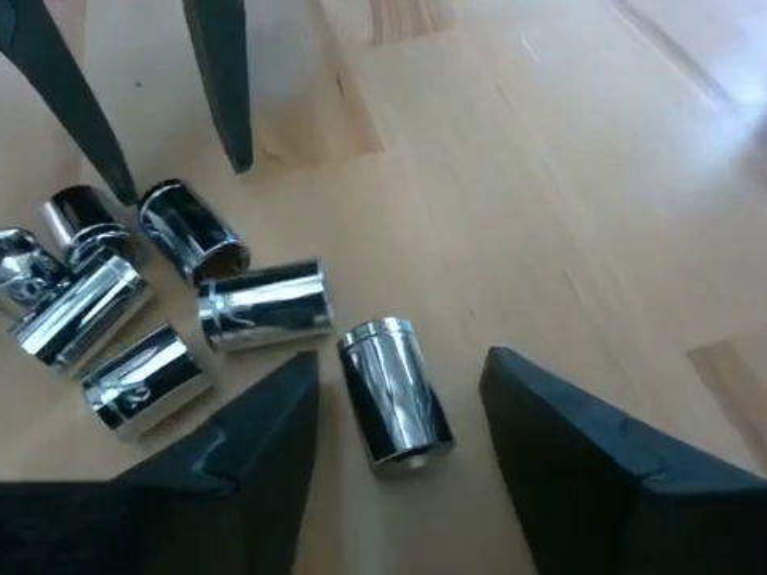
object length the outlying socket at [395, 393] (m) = 0.029
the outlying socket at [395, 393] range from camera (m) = 0.095
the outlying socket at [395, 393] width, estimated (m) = 0.015
